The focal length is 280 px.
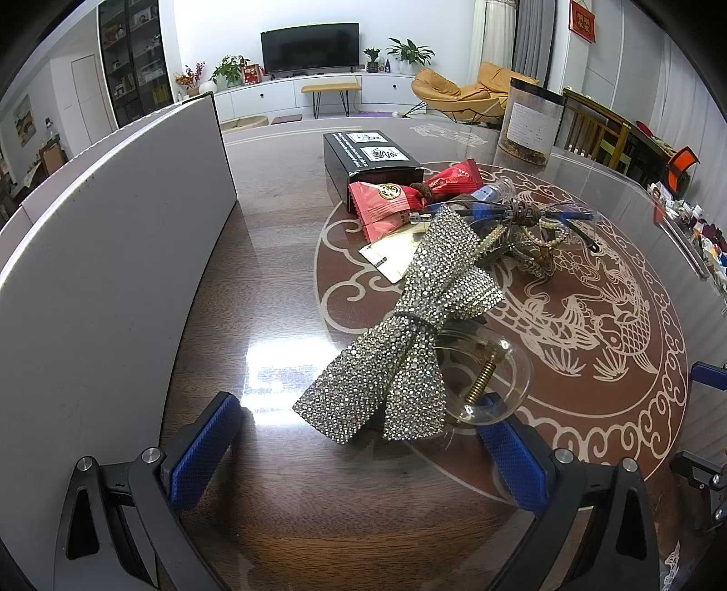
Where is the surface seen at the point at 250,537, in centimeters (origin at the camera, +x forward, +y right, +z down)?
(8.0, -4.2, 8.9)

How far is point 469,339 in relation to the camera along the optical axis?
0.338 ft

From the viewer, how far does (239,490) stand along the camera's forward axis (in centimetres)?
9.2

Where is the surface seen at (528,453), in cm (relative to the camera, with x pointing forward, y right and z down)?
(6.6, 5.3, 4.2)

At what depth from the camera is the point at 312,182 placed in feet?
0.75

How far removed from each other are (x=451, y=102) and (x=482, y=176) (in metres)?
1.63

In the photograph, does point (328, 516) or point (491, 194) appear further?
point (491, 194)

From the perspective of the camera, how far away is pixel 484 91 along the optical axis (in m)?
1.16

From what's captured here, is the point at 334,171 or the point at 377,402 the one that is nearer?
the point at 377,402

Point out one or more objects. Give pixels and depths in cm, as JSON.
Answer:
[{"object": "rhinestone bow clip", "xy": [400, 350], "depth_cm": 8.4}]

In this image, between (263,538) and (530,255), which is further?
(530,255)

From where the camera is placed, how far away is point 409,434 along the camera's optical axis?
0.258ft

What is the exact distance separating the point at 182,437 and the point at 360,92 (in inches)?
107.95

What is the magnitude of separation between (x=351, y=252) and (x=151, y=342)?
12.5 centimetres

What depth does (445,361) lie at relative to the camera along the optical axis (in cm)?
12.8

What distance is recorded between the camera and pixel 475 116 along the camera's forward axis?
1.34 m

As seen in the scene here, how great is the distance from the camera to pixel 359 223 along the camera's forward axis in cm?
19.0

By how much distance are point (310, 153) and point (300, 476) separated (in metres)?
0.30
